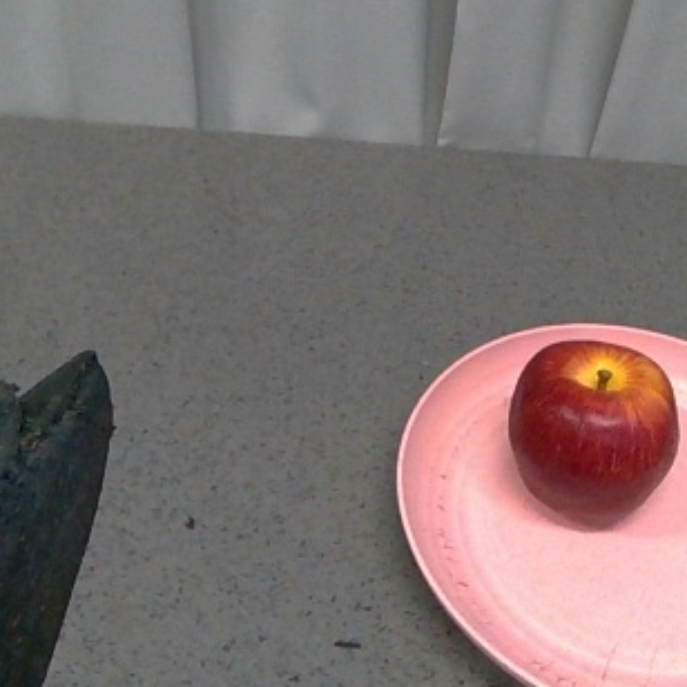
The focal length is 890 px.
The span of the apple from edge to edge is 7.6 centimetres.
